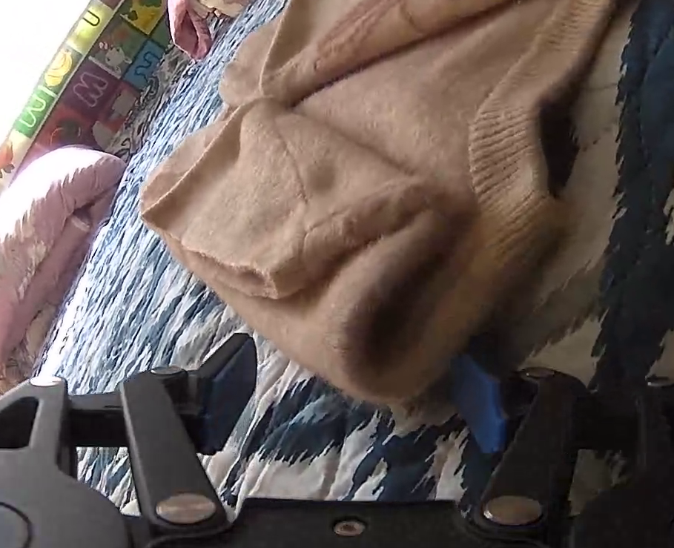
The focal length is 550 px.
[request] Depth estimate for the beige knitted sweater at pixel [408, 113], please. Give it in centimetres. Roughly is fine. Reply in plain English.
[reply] The estimated depth of the beige knitted sweater at pixel [408, 113] from the camera is 19cm.
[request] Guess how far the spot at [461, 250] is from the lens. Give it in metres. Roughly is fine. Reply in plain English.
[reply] Along the camera's viewing axis, the spot at [461, 250] is 0.15m out.
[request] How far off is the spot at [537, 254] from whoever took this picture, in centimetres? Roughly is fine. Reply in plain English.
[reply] From where the picture was taken, the spot at [537, 254] is about 14cm away.
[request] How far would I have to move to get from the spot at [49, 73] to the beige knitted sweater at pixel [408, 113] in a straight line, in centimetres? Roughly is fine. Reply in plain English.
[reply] A string stretched from the spot at [49, 73] to the beige knitted sweater at pixel [408, 113] would measure 178cm.
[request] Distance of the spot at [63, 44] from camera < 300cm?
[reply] Yes.
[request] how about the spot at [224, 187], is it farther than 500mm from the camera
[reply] No.
